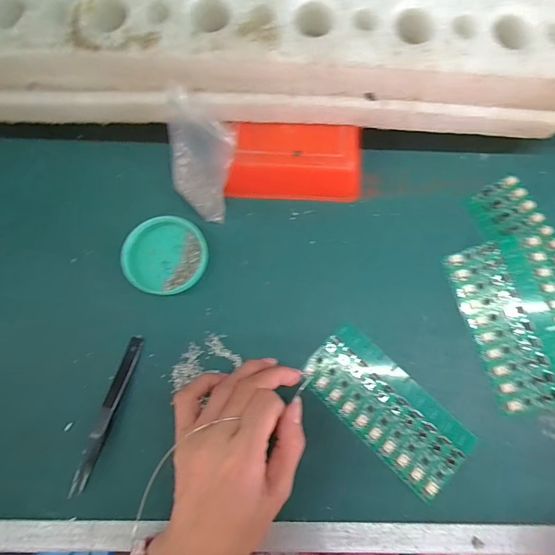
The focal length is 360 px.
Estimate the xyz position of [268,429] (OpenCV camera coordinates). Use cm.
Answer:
(-0.5, 9.9, 23.8)

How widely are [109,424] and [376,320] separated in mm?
227

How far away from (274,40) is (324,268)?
0.175m

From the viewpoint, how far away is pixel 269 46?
25.0cm

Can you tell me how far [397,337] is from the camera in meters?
0.300

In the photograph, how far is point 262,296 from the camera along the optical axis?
1.051 ft

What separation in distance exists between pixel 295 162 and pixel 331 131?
0.137ft

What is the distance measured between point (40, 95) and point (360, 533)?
0.423 metres

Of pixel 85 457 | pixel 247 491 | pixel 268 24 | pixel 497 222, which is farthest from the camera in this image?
pixel 497 222

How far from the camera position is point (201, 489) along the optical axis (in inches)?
8.89

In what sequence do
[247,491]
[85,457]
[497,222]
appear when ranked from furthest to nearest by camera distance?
1. [497,222]
2. [85,457]
3. [247,491]

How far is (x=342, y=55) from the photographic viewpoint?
0.810 feet

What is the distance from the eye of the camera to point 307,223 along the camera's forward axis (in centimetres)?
33.2

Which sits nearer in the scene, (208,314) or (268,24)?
(268,24)

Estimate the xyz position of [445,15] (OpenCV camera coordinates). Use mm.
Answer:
(119, -184, 249)

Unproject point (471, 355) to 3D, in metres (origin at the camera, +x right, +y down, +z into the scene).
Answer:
(0.163, 0.066, 0.288)

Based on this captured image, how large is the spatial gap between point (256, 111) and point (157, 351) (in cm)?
21.3

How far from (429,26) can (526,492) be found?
1.154 feet

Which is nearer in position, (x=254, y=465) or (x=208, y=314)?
(x=254, y=465)

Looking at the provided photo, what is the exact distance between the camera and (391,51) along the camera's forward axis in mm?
247

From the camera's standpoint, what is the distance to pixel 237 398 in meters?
0.254

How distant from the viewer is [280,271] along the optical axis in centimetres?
32.6

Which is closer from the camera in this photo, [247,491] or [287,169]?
[247,491]
